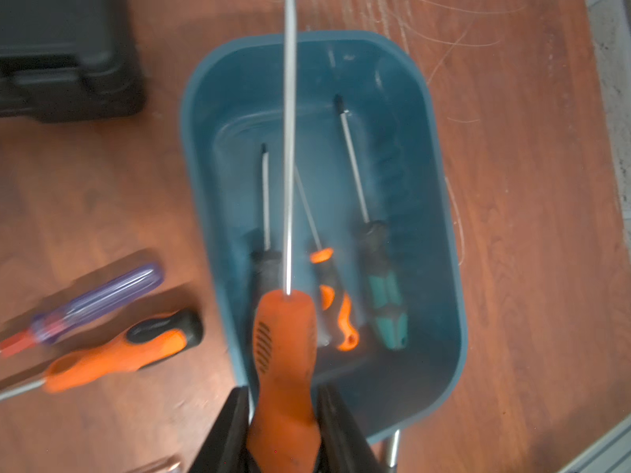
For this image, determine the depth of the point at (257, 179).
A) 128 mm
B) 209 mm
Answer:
B
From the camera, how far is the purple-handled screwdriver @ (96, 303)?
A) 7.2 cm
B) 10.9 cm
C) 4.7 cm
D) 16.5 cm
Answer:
D
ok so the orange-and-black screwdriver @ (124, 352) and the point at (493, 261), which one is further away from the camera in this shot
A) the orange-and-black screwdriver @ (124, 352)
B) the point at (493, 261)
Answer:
B
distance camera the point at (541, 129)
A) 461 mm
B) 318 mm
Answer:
B
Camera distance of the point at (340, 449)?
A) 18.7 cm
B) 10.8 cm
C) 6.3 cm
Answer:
C
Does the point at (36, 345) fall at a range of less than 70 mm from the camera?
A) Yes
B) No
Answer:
B
